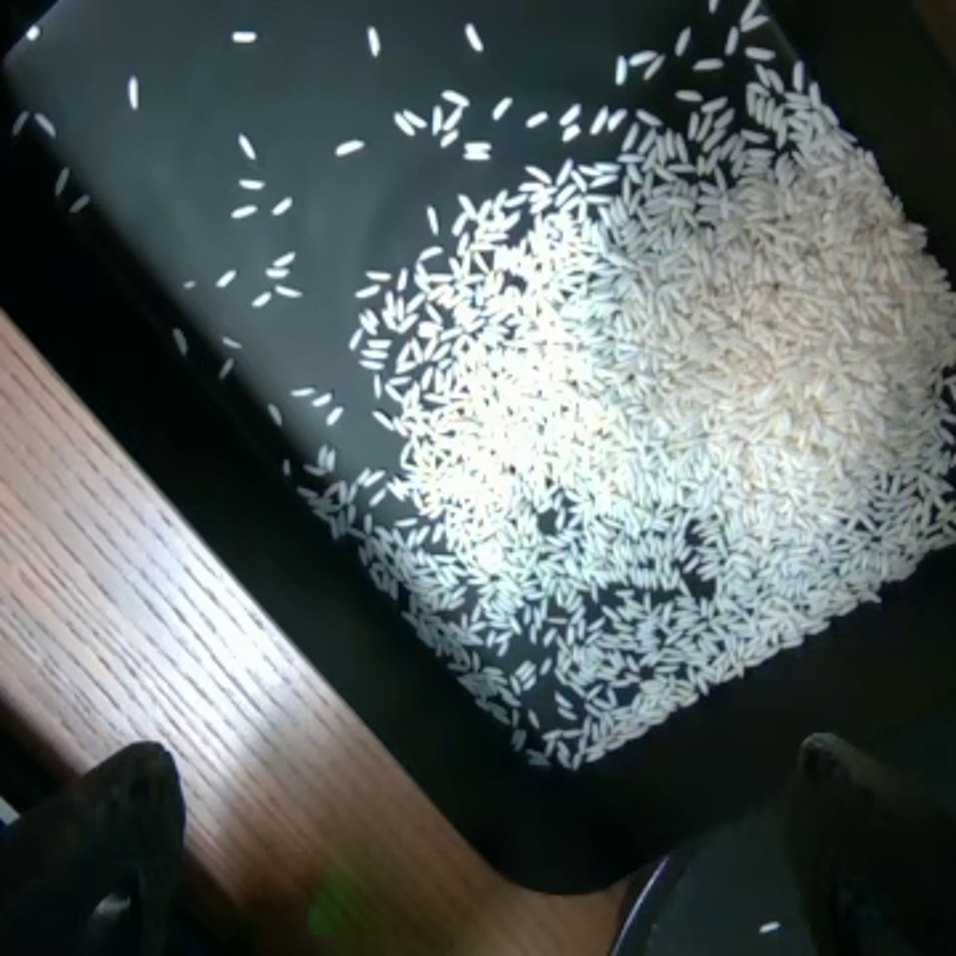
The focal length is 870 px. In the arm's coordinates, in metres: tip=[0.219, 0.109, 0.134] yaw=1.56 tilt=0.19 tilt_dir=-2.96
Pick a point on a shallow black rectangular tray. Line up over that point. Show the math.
Shallow black rectangular tray: at (569, 827)
Where the gripper would land: (498, 462)
Offset right in the image: about 0.022 m
Offset up in the image: about -0.104 m
Image right, in the arm's axes = (cos(yaw), sin(yaw)) = (cos(1.56), sin(1.56)) = (0.011, 1.000)
Image up, in the arm's axes = (-sin(yaw), cos(yaw)) = (-1.000, 0.011)
Move = offset right * image right + offset up * image up = 0.022 * (0.011, 1.000) + (-0.104) * (-1.000, 0.011) = (0.104, 0.021) m
Goal = tip + move = (0.219, 0.109) + (0.104, 0.021) = (0.323, 0.130) m
Distance to move = sqrt(0.104^2 + 0.021^2) = 0.106 m
Already lined up (within 0.02 m)? 0.106 >= 0.02, so no
